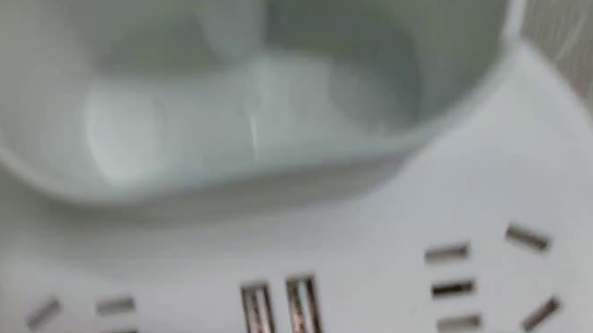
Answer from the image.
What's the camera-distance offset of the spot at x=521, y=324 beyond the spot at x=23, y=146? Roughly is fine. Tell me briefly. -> Close to 4 cm.
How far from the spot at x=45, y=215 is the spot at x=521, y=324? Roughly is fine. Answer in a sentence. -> It comes to 9 cm.
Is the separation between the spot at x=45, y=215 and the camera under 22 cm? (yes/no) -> yes
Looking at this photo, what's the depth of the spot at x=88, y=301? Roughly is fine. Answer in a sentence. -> It's roughly 15 cm from the lens.
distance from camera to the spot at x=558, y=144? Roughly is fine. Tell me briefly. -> About 15 cm.
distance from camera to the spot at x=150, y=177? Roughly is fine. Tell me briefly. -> Approximately 15 cm.
